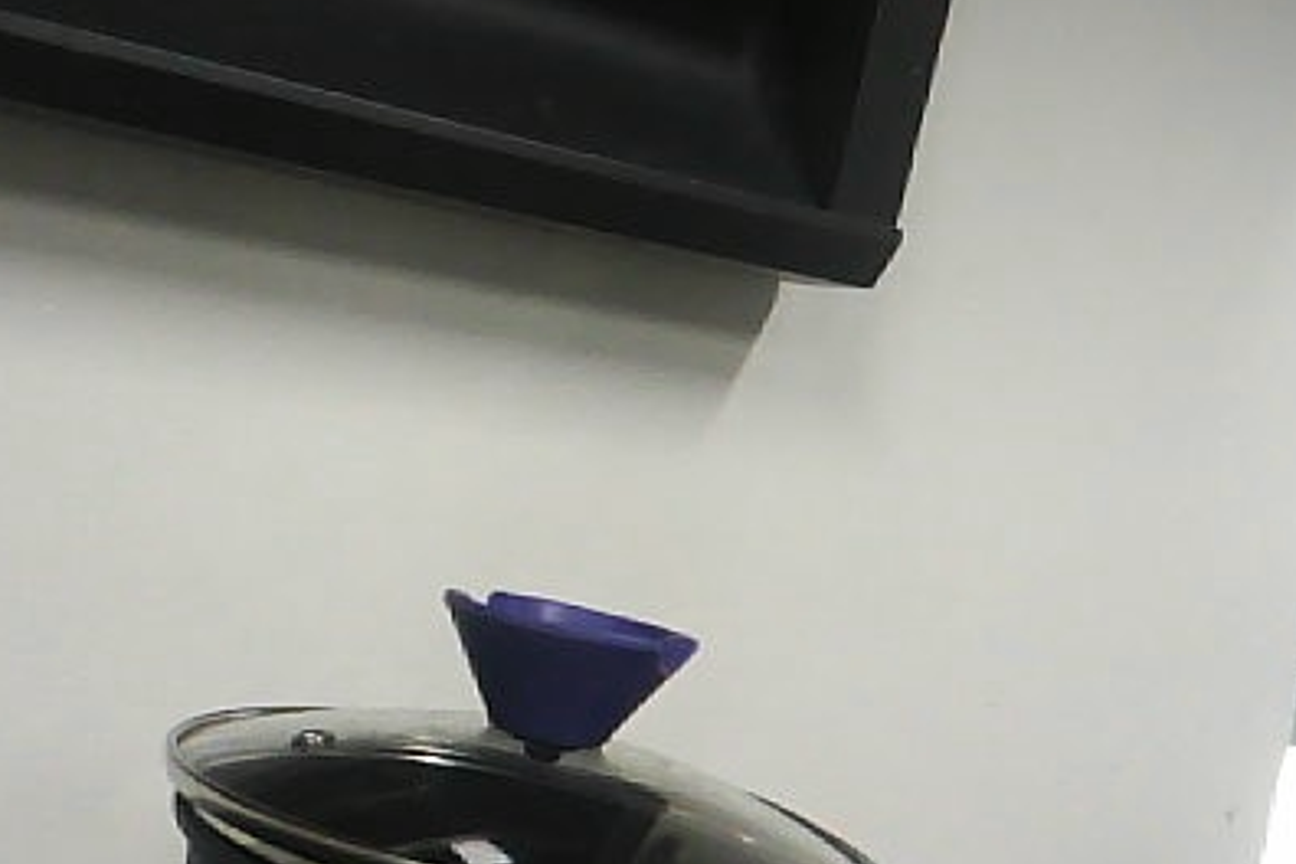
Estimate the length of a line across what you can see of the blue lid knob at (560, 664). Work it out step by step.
Physical size ≈ 3.6 cm
Endpoints: (538, 755), (575, 606)
Apparent size = √((575 − 538)² + (755 − 606)²) = 154 px
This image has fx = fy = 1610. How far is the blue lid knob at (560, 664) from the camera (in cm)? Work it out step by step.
Depth = focal length × physical size ÷ apparent size = 1610 × 3.6 ÷ 154 = 37.6 cm
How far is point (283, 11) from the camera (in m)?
0.542
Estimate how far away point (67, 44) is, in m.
0.486
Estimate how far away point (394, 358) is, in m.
0.625
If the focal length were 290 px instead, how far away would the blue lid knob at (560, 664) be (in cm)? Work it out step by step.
Depth = focal length × physical size ÷ apparent size = 290 × 3.6 ÷ 154 = 6.8 cm
